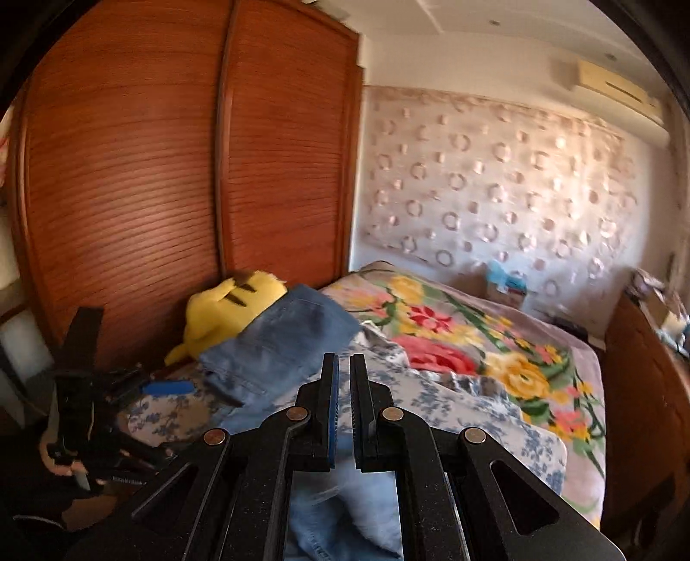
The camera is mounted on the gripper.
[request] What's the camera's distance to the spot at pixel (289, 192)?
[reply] Approx. 114.0 cm
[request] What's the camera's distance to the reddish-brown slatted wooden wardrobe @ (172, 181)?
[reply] Approx. 68.7 cm
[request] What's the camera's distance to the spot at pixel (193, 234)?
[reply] Approx. 81.7 cm
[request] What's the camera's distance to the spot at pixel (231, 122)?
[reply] Approx. 76.3 cm
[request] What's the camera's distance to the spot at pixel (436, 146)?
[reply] Approx. 189.2 cm
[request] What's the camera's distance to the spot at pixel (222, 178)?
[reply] Approx. 82.1 cm
